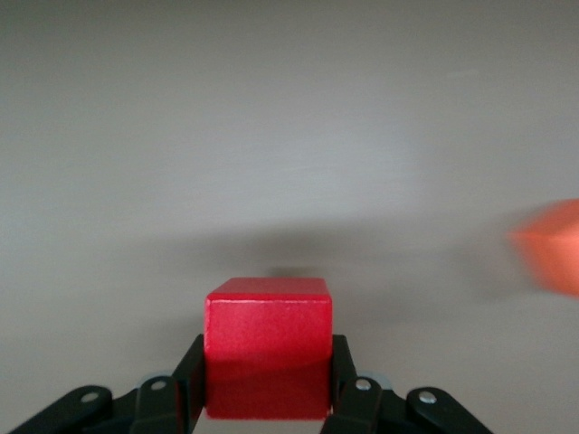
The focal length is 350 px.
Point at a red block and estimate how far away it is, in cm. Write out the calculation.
Position in the image: (268, 325)
Edge pixels: (204, 348), (331, 348)
Span in the image = 331 - 204 = 127 px
Actual span ≈ 4.8 cm
Distance = focal length * actual span / span in the image = 350 * 4.8 / 127 = 13.2 cm
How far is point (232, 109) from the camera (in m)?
0.25
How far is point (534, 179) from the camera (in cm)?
25.5
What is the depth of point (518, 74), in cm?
25.3
